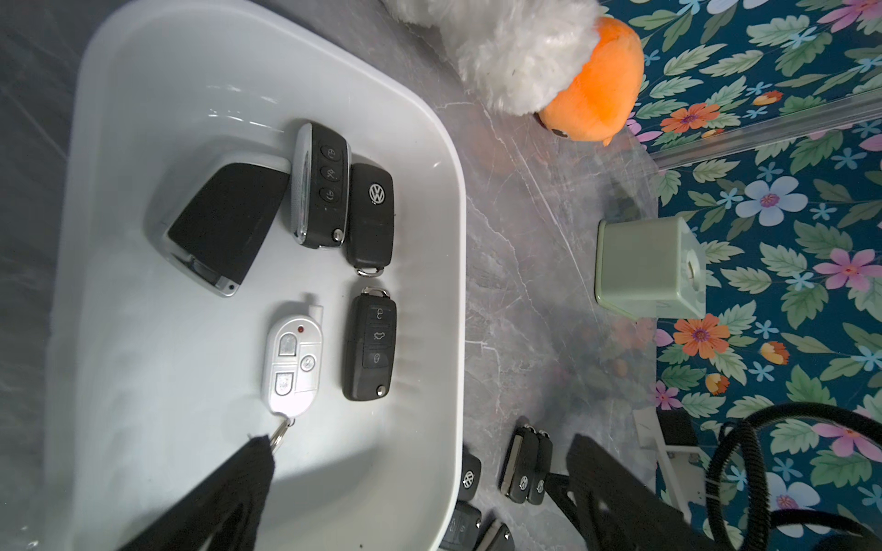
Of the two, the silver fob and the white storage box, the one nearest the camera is the white storage box.
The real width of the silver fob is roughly 2.9 cm.
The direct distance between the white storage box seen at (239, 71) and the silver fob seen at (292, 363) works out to 13.5 cm.
